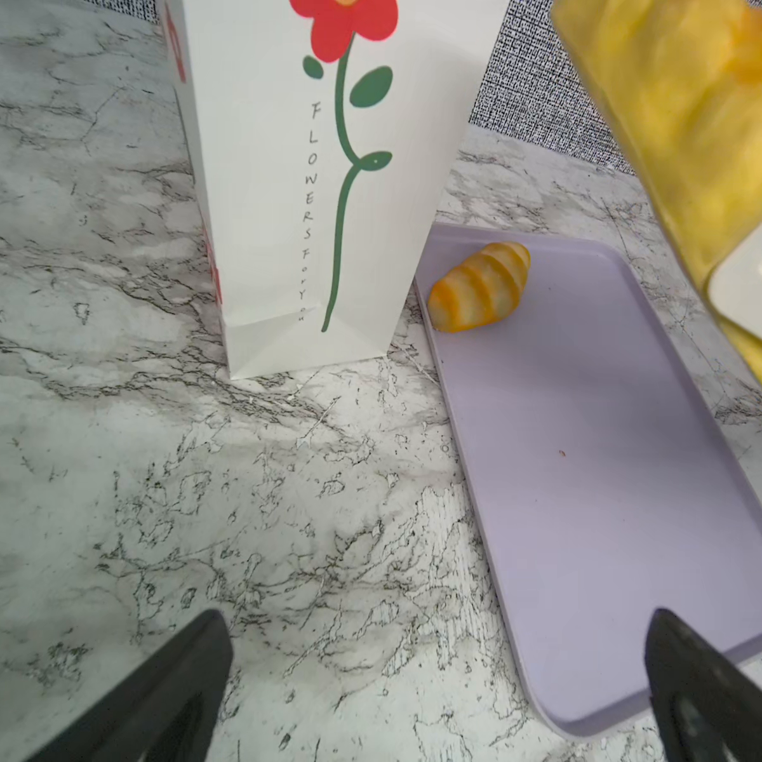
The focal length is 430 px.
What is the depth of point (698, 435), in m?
0.398
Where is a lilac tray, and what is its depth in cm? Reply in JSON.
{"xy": [625, 525], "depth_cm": 32.4}
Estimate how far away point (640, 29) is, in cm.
10.8
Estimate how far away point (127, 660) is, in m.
0.198
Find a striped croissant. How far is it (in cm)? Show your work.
Position in the image: (476, 294)
Edge pixels: (462, 263), (502, 318)
Size in pixels = √((502 − 462)² + (318 − 263)²) = 68 px
Real size ≈ 5.4 cm
Distance = focal length × real size ÷ size in pixels = 430 × 5.4 ÷ 68 = 34.1 cm
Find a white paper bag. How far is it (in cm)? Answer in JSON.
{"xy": [328, 91], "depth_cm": 16.1}
